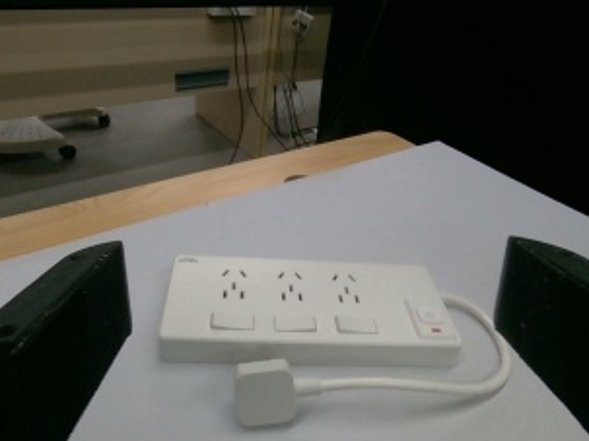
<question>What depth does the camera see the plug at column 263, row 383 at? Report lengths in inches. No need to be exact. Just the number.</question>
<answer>10</answer>
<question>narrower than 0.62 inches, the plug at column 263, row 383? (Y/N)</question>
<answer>N</answer>
